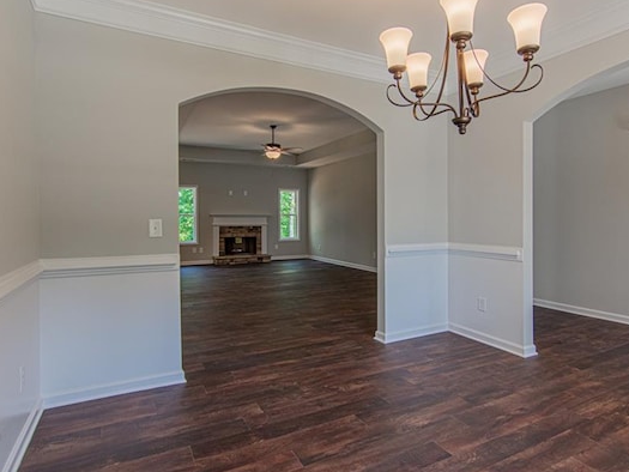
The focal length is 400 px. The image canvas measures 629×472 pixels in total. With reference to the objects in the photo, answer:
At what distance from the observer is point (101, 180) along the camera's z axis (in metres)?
2.80

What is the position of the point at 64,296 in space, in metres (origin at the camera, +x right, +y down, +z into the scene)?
(-1.62, 0.39, 2.72)

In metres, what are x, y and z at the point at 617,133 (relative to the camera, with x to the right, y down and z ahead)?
(3.44, -1.16, 4.34)

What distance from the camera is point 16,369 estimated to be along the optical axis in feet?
6.94

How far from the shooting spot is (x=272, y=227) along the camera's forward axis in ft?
38.1

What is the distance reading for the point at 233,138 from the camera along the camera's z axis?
868 cm

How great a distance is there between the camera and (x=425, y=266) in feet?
13.4

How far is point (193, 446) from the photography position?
219 centimetres

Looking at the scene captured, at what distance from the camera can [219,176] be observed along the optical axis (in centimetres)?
1093

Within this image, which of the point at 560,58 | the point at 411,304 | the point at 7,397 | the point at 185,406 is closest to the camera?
the point at 7,397

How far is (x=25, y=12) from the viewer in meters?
2.42

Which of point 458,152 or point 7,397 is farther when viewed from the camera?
point 458,152

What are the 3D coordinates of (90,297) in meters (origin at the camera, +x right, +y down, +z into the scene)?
(-1.49, 0.41, 2.79)

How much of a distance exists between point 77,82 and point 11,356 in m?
1.74

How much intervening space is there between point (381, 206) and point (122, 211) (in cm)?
227

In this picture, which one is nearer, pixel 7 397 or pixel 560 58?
pixel 7 397

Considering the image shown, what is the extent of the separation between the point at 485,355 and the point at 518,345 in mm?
300

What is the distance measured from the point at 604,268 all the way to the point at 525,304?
1944 mm

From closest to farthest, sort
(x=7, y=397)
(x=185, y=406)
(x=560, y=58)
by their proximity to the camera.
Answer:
1. (x=7, y=397)
2. (x=185, y=406)
3. (x=560, y=58)

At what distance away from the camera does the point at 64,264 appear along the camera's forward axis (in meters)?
2.71

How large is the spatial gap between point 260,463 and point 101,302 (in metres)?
1.58

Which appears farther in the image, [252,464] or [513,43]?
[513,43]

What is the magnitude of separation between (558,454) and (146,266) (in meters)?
2.77
